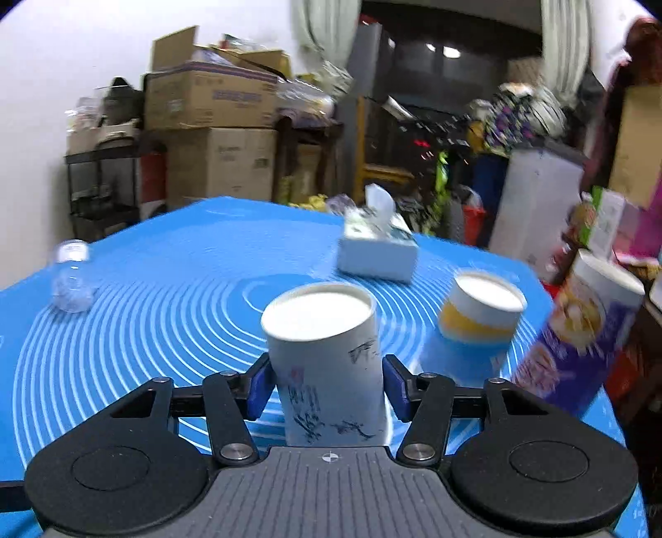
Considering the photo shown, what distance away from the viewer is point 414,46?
222.7 cm

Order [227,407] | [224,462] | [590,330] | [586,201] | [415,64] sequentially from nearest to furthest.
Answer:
[224,462], [227,407], [590,330], [586,201], [415,64]

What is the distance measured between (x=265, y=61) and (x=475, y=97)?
227.3cm

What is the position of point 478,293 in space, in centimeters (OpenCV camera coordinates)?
(8.7, 0.2, 17.0)

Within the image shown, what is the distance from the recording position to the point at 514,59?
1.64 metres

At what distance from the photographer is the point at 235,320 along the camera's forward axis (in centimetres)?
25.9

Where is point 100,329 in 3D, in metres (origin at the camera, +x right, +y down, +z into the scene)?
(-0.203, 0.034, 0.212)

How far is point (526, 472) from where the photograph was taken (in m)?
0.04

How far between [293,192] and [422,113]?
186.7 cm

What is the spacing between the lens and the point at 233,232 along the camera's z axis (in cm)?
44.8

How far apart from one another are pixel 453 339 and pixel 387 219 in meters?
0.20

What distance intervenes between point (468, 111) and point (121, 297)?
2.97 meters

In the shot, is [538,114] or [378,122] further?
[378,122]

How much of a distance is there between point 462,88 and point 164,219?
9.833ft

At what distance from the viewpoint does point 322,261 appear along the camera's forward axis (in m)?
0.39

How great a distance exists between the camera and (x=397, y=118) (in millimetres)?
1275

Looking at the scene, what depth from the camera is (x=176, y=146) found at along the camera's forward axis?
3.020ft

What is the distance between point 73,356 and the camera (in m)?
0.18

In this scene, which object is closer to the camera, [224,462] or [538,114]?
[224,462]

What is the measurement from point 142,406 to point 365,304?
0.09 meters

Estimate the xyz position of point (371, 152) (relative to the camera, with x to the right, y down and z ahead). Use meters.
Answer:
(0.364, -1.294, 2.669)

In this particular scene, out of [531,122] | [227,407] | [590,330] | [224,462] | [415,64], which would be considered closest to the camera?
[224,462]

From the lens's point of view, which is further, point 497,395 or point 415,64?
point 415,64
